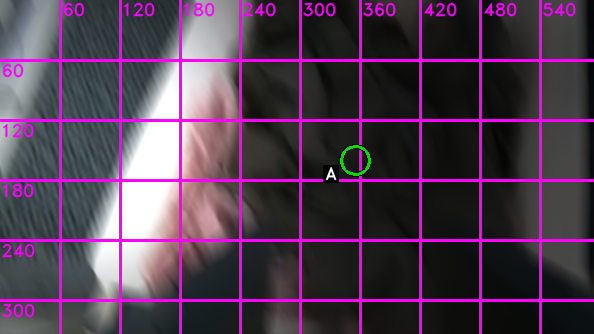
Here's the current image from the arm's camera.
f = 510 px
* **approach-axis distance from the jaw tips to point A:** 28.5 centimetres
